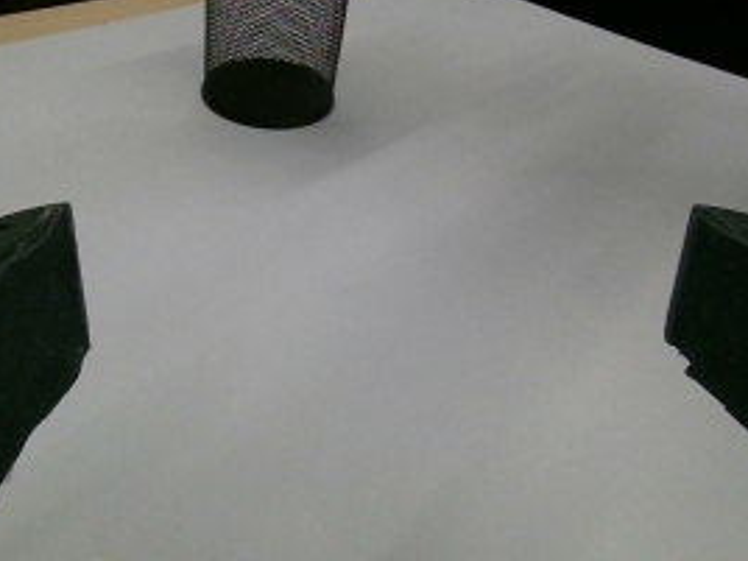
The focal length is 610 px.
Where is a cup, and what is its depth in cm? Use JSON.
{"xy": [277, 18], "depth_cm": 31.3}
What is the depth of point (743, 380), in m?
0.079
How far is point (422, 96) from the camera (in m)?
0.418
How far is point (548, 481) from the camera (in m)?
0.200
